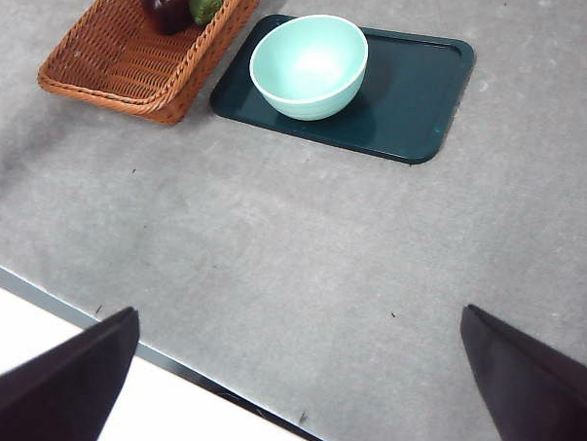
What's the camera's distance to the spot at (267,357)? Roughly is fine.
368 millimetres
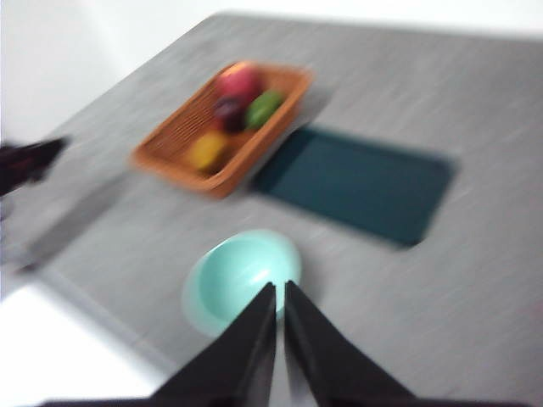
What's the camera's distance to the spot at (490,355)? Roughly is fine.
377 millimetres
